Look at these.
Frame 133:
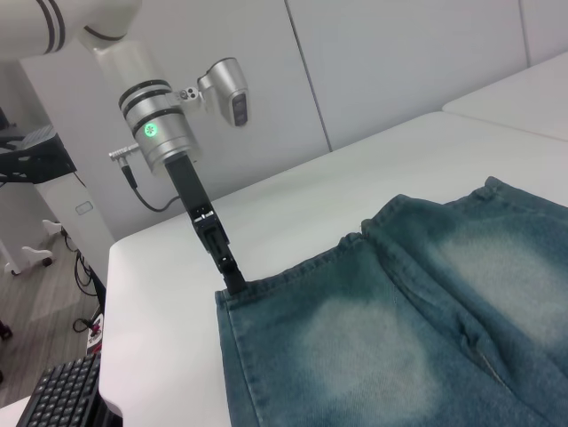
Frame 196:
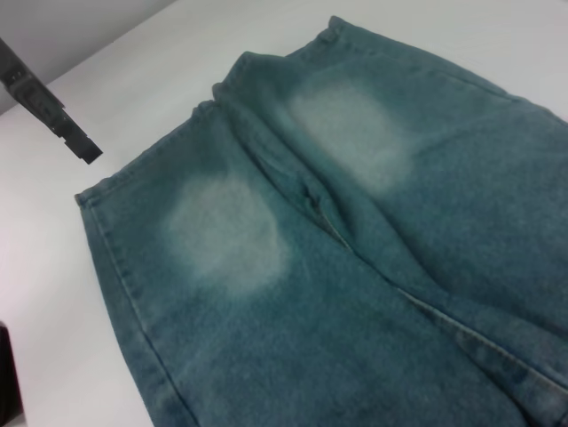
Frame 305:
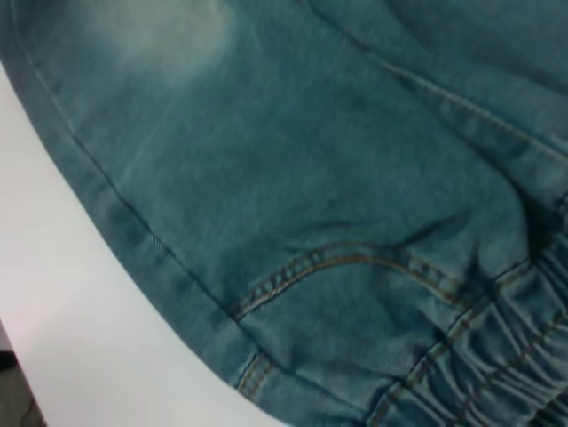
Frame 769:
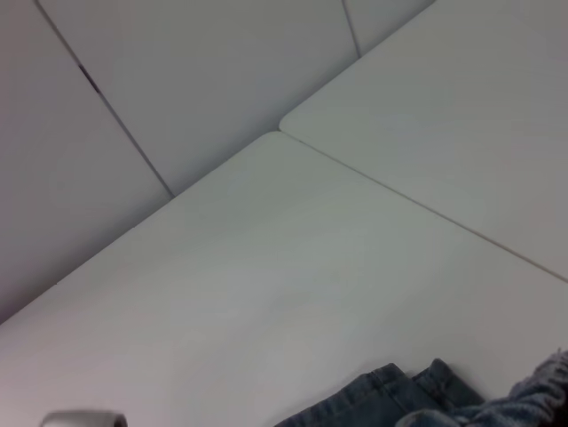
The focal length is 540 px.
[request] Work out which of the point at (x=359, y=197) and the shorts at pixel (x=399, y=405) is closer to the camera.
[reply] shorts at pixel (x=399, y=405)
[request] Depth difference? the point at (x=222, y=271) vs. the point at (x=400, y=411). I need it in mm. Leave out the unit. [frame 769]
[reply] 215
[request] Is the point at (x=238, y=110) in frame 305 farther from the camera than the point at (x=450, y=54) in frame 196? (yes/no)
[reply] no
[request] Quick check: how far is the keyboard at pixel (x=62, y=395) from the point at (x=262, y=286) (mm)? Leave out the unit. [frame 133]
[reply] 270
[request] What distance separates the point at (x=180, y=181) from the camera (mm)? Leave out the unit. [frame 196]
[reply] 527
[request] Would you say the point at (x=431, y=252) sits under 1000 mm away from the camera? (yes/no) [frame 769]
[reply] yes
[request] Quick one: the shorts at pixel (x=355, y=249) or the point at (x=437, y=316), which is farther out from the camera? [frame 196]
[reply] shorts at pixel (x=355, y=249)
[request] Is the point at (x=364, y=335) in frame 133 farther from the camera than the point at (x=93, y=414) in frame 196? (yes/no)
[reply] yes
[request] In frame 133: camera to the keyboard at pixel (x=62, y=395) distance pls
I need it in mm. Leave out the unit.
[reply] 625
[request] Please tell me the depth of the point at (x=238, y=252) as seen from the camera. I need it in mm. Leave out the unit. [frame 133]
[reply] 686
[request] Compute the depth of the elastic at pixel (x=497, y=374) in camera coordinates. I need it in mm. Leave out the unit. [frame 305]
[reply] 219
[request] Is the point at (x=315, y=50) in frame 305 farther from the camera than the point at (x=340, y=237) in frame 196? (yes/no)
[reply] no
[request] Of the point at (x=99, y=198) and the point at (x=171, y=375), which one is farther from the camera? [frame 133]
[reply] point at (x=99, y=198)
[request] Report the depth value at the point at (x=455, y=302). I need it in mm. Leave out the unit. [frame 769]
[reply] 509
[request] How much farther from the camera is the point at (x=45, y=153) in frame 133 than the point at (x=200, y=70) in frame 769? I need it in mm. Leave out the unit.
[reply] 1081
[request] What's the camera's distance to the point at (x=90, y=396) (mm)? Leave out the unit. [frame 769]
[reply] 596
